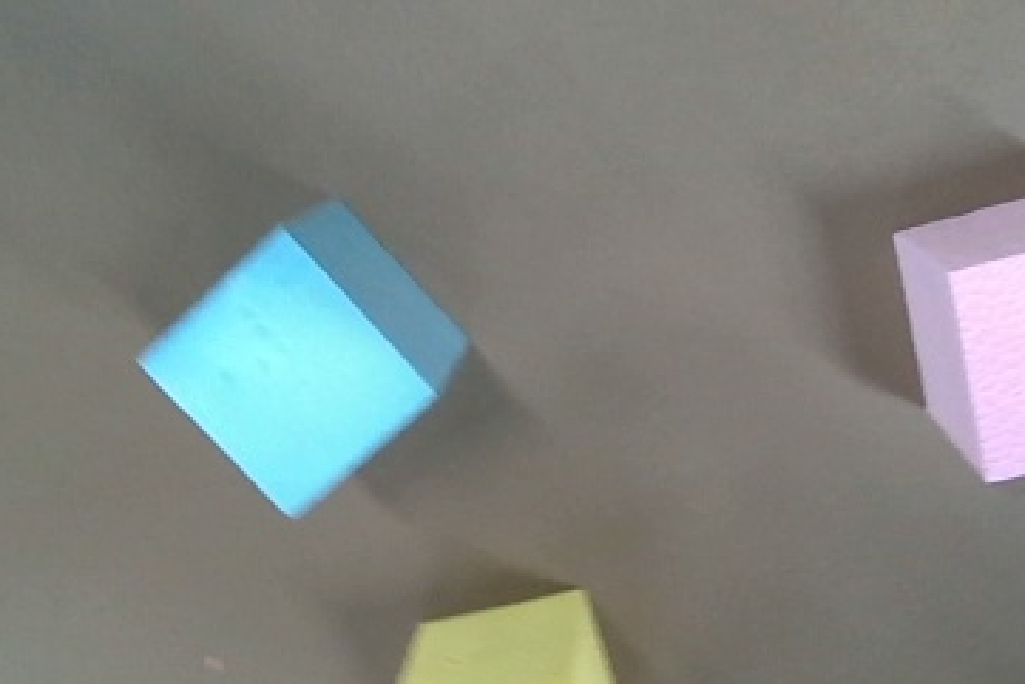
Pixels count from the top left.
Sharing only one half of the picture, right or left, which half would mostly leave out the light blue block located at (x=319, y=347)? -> right
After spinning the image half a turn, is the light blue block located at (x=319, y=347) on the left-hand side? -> no
